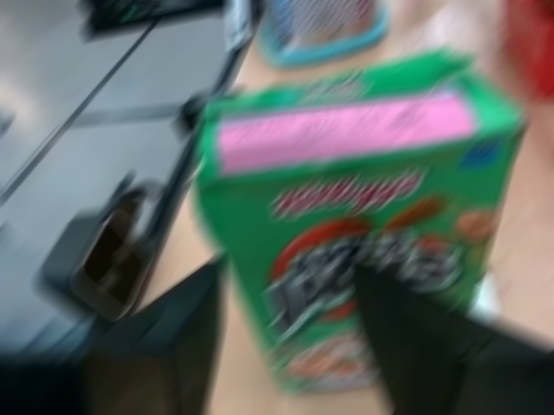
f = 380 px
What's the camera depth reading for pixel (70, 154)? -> 196.4cm
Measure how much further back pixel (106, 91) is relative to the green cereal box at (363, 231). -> 230.5cm
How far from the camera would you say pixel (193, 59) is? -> 243.8cm
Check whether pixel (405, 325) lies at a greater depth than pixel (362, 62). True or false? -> false
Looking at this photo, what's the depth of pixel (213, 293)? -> 8.5cm
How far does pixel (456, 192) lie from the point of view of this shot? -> 8.8cm
